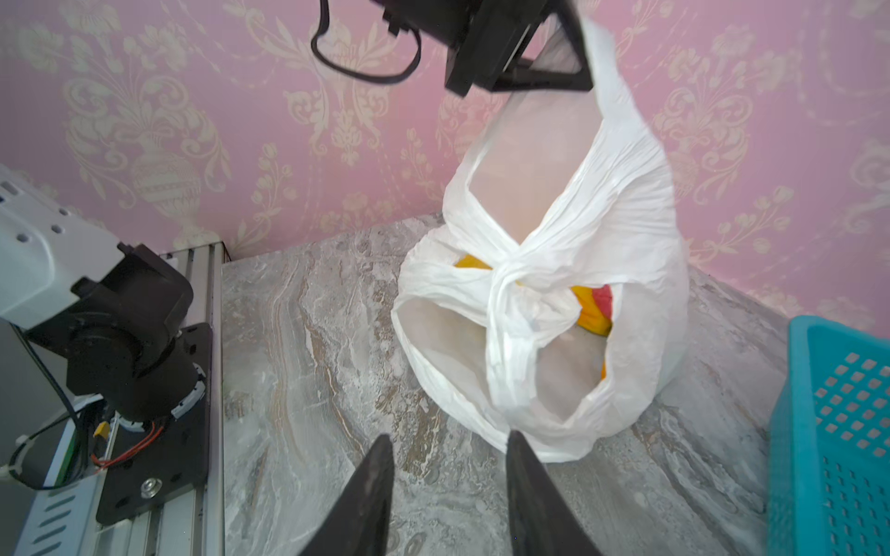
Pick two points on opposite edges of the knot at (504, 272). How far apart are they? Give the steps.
True span ≈ 2.2 cm
Endpoints: (491, 278), (527, 264)
Span in the image = √((527 − 491)² + (278 − 264)²) = 39 px
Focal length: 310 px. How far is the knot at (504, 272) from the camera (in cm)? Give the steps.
Distance = focal length × true span / span in the image = 310 × 2.2 / 39 = 17.5 cm
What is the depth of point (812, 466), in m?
0.192
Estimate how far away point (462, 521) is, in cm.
25.3
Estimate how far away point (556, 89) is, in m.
0.215
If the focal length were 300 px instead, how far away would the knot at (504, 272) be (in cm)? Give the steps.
Distance = focal length × true span / span in the image = 300 × 2.2 / 39 = 16.9 cm
